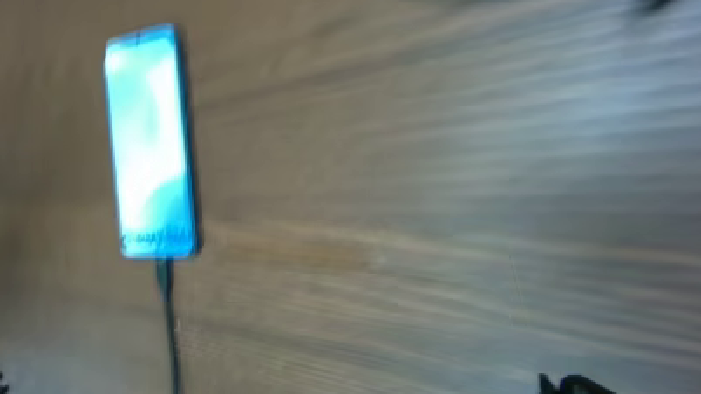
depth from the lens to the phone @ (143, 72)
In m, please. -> 0.403m
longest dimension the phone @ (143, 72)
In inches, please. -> 6.4in
